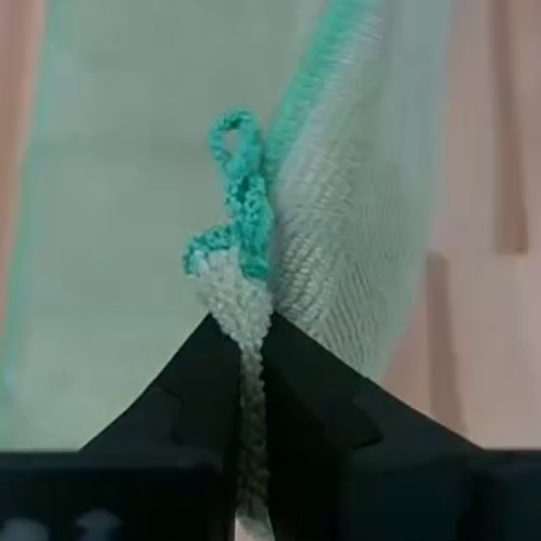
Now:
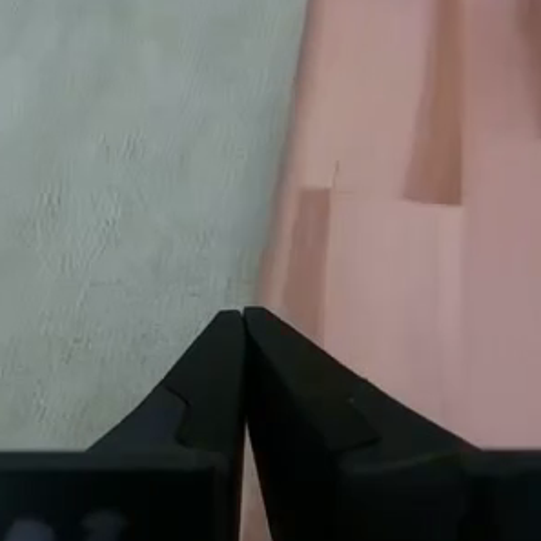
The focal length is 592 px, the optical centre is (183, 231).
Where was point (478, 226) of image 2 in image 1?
[539, 265]
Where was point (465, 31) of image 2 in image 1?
[520, 114]
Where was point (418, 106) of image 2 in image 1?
[493, 182]
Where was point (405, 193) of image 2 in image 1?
[494, 249]
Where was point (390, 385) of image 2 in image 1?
[497, 369]
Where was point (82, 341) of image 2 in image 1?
hidden
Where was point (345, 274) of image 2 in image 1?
[462, 308]
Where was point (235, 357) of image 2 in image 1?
on the gripper
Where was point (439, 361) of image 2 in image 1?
[523, 352]
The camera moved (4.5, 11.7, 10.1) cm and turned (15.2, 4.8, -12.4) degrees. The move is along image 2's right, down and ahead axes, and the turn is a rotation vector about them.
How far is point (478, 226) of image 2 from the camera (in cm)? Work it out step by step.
Same point in image 1: (539, 265)
Lens distortion: small
Corrected for the turn = (539, 265) rotated by (-15.2, -4.8, 12.4) degrees = (463, 497)
Shift in y = 497 - 226 = 271 px
Pixels from centre = 497 - 231 = 266 px
Depth = (focal length · move down - pixels from centre · move ahead) / shift = (592 · 11.7 - 266 · 10.1) / 271 = (6926.4 - 2686.6) / 271 = 4239.8 / 271 = 15.6 cm
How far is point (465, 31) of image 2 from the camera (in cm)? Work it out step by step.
Same point in image 1: (520, 114)
Lens distortion: small
Corrected for the turn = (520, 114) rotated by (-15.2, -4.8, 12.4) degrees = (457, 340)
Shift in y = 340 - 31 = 309 px
Pixels from centre = 340 - 231 = 109 px
Depth = (focal length · move down - pixels from centre · move ahead) / shift = (592 · 11.7 - 109 · 10.1) / 309 = (6926.4 - 1100.9) / 309 = 5825.5 / 309 = 18.9 cm
